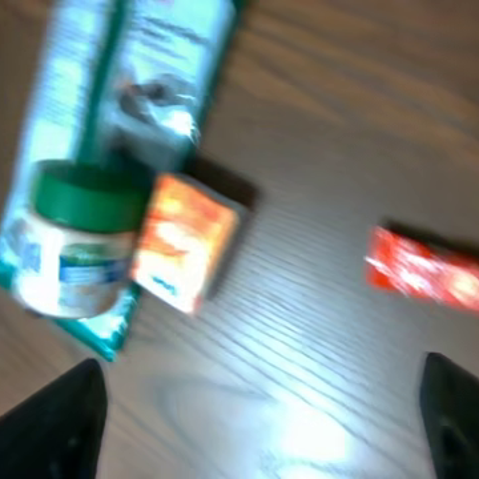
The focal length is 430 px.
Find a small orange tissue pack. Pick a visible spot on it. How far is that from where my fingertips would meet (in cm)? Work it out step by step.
Where the fingertips would meet: pixel (254, 395), depth ≈ 9.5 cm
Small orange tissue pack: pixel (193, 220), depth ≈ 25.7 cm
Ahead = object depth − fingertip depth = 25.7 − 9.5 = 16.2 cm
Right of the fingertips ≈ -3.7 cm
Down from the fingertips ≈ -4.5 cm
Distance = √(ahead² + right² + down²) = √(16.2² + (-3.7)² + (-4.5)²) = 17.2 cm
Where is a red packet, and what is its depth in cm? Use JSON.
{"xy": [414, 270], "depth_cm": 22.9}
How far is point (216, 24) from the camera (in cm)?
25.5
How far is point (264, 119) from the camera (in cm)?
26.2
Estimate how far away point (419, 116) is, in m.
0.23
